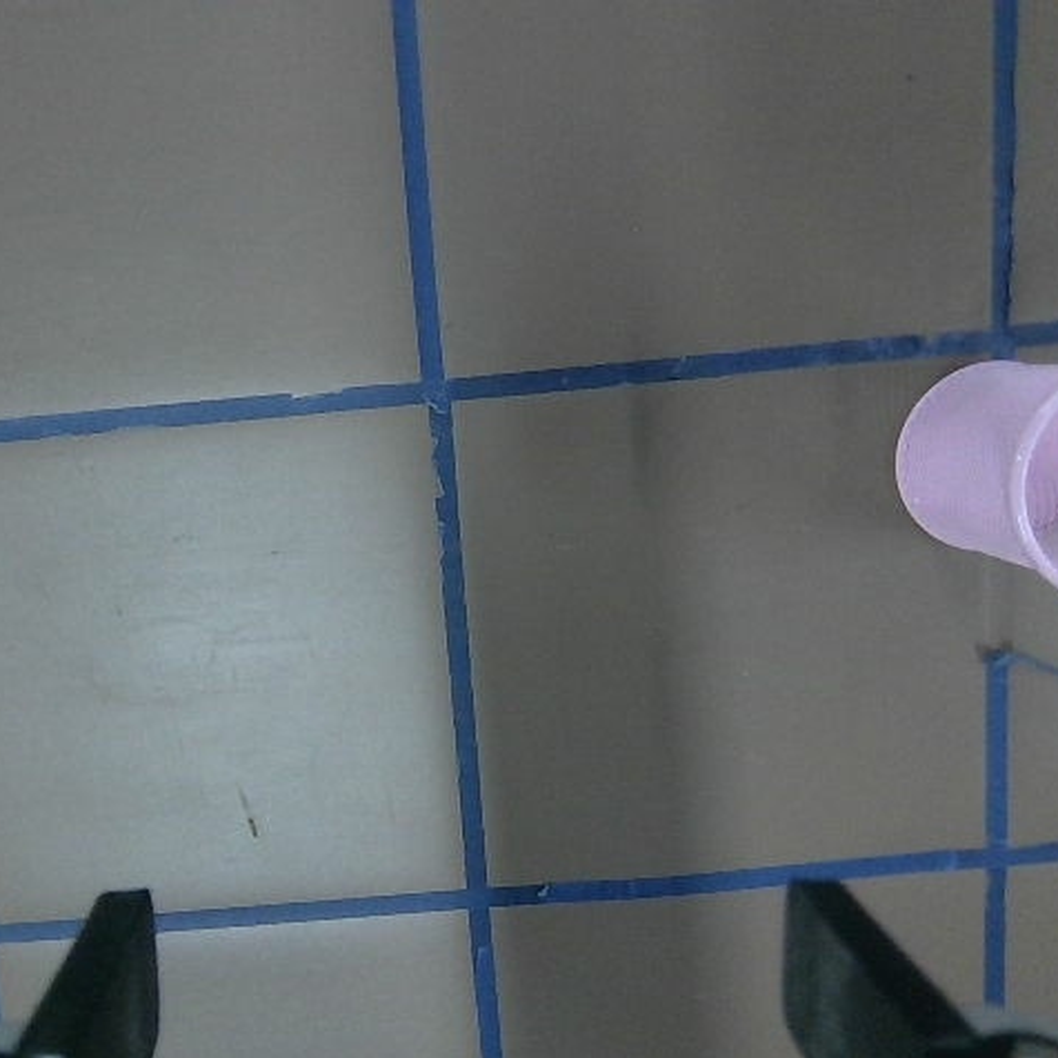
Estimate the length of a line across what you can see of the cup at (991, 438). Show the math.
True size ≈ 7.9 cm
Edge pixels: (991, 363), (991, 556)
Size in the image = 556 - 363 = 193 px
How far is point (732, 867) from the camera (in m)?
0.478
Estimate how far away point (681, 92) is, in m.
0.426
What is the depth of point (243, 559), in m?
0.464
